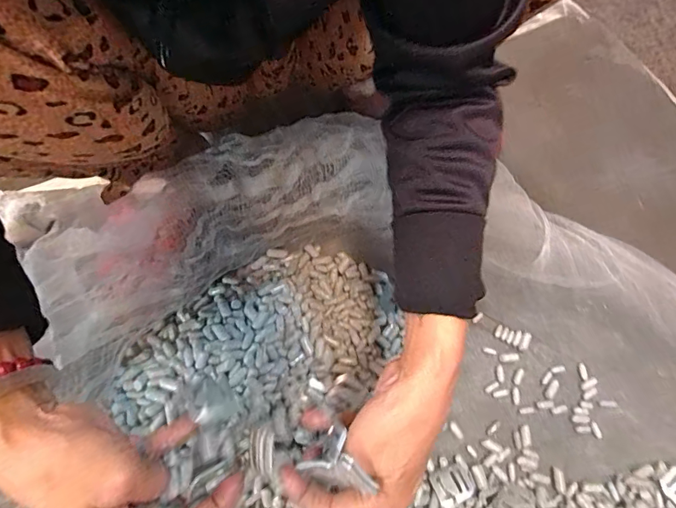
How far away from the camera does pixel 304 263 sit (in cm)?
46.9

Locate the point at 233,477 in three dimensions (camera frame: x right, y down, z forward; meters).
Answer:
(-0.066, 0.143, 0.282)

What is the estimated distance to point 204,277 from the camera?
0.442m

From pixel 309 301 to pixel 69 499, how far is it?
0.783 feet

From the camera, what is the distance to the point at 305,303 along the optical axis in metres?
0.429

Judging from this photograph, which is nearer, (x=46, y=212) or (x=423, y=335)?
(x=423, y=335)

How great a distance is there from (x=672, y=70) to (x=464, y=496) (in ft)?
2.906

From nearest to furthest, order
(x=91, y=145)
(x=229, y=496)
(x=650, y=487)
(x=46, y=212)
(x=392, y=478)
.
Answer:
(x=91, y=145) → (x=392, y=478) → (x=229, y=496) → (x=650, y=487) → (x=46, y=212)

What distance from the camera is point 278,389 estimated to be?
382 mm

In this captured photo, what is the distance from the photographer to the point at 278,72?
1.374 ft

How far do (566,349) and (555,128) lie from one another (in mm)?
322

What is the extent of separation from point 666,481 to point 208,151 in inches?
20.34

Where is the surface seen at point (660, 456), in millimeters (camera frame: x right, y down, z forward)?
(307, 191, 378)

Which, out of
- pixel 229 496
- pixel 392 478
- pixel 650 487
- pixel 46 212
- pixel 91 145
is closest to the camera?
pixel 91 145

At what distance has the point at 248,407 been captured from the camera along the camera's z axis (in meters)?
0.373

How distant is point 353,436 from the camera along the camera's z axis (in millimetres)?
262

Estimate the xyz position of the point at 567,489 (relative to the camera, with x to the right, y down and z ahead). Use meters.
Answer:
(0.217, 0.220, 0.384)

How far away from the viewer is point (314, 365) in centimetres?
39.7

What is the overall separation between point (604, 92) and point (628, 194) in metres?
0.164

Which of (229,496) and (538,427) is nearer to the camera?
(229,496)

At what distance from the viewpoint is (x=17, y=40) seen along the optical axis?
0.161m

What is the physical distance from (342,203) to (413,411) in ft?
0.731

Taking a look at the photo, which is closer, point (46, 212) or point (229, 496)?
point (229, 496)
